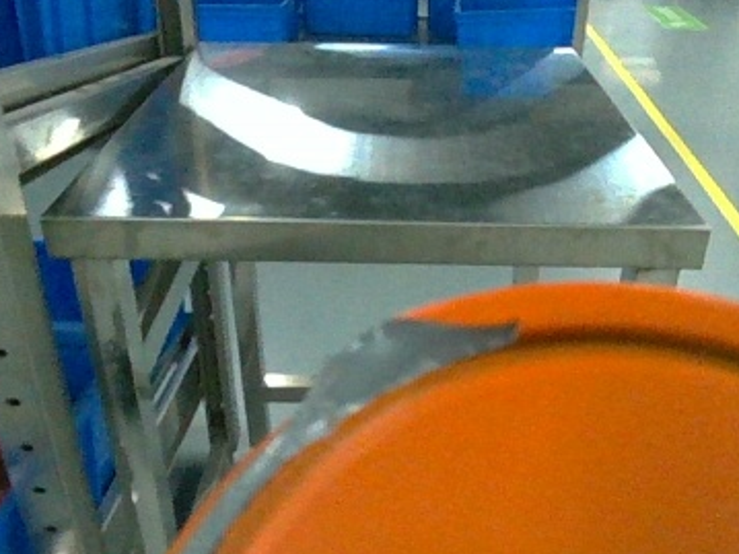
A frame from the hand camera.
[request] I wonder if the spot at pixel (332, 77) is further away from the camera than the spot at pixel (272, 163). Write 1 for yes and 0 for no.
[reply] 1
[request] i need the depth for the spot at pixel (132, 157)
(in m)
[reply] 0.809 m
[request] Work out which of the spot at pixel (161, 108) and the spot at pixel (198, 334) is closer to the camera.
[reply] the spot at pixel (161, 108)
